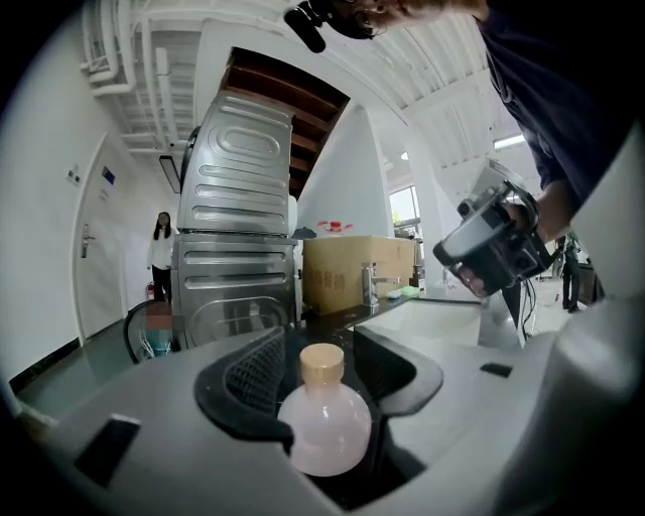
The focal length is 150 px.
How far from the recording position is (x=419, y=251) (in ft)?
6.477

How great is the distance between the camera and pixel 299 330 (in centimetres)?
34.9

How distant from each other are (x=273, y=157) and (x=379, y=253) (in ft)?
2.301

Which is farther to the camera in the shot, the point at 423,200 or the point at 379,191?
the point at 423,200

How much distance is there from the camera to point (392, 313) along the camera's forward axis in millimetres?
519

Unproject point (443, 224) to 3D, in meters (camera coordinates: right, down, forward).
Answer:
(1.421, -0.372, 1.475)

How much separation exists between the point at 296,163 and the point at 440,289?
1.969 metres

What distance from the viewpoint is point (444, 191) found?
10.152 ft

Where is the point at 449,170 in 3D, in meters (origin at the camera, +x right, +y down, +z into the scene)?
(2.909, -1.942, 2.576)

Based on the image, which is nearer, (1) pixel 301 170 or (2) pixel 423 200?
(2) pixel 423 200

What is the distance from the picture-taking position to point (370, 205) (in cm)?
128.9

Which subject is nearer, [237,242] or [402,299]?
[237,242]

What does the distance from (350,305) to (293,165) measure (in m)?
1.772

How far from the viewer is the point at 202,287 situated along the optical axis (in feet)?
1.575

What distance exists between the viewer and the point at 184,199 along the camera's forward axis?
0.450 meters

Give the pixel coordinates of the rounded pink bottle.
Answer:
[326,426]

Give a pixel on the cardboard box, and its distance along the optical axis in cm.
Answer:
(353,269), 69.2 cm

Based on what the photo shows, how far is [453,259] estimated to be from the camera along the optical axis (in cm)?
12.1

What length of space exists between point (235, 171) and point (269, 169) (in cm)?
16.4
